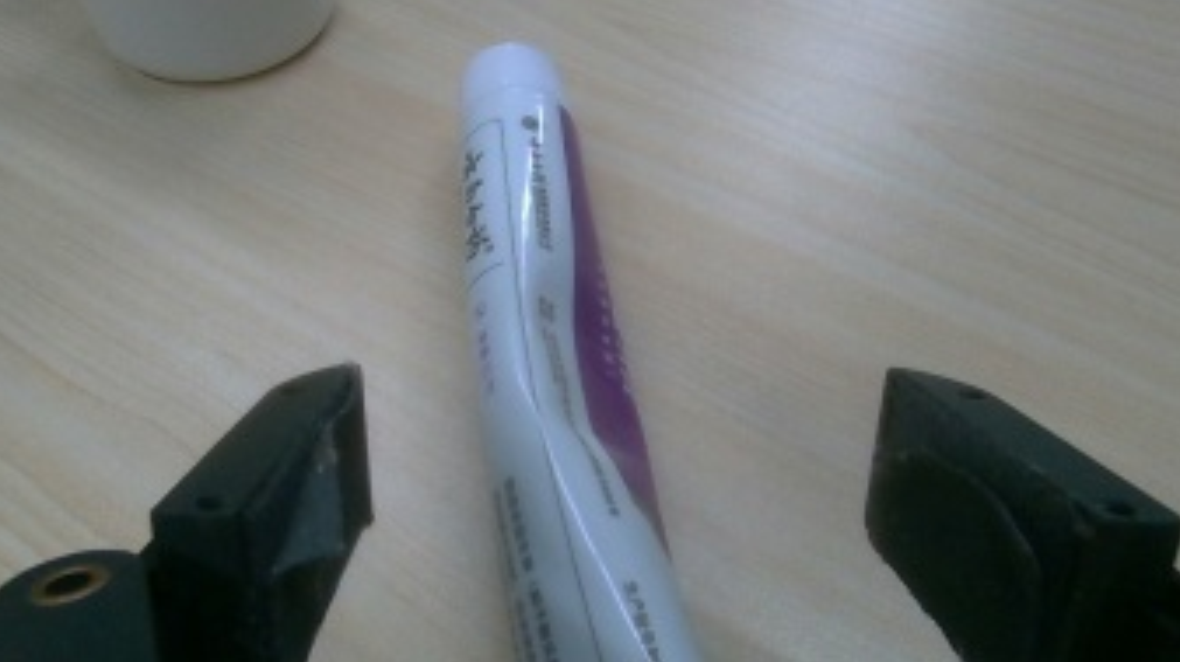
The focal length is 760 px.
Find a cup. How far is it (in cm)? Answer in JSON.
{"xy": [208, 8], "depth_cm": 20.1}
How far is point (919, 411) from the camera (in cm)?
8.5
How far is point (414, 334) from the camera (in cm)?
17.2
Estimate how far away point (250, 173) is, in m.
0.20
